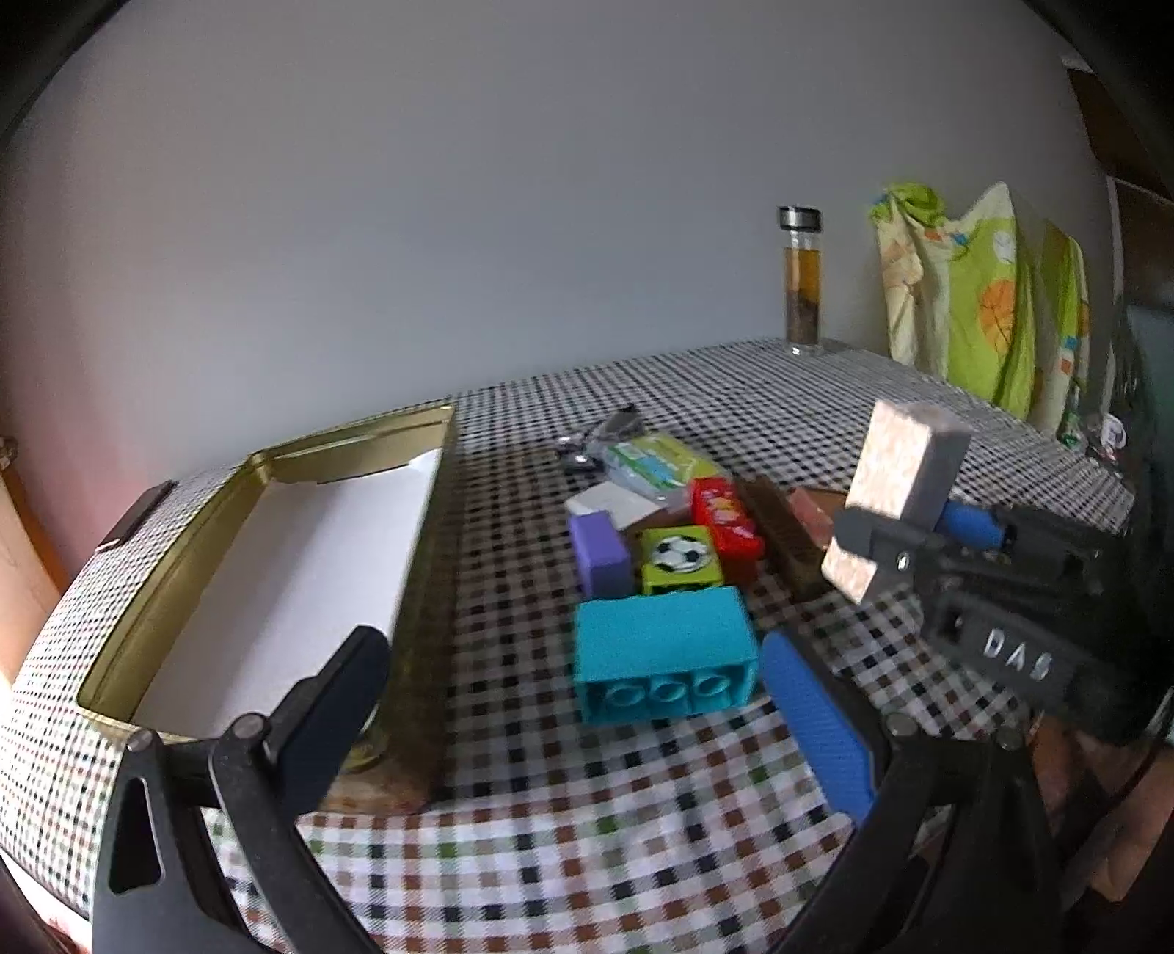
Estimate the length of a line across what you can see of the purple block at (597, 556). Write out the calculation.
True size ≈ 2.1 cm
Edge pixels: (577, 561), (627, 550)
Apparent size = √((627 − 577)² + (561 − 550)²) = 51 px
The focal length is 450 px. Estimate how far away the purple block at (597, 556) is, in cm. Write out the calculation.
Depth = focal length × true size ÷ apparent size = 450 × 2.1 ÷ 51 = 18.5 cm
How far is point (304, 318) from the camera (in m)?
0.46
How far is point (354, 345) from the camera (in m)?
0.50
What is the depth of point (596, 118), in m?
0.42
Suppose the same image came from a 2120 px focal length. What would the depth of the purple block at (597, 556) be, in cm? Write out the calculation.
Depth = focal length × true size ÷ apparent size = 2120 × 2.1 ÷ 51 = 87.3 cm
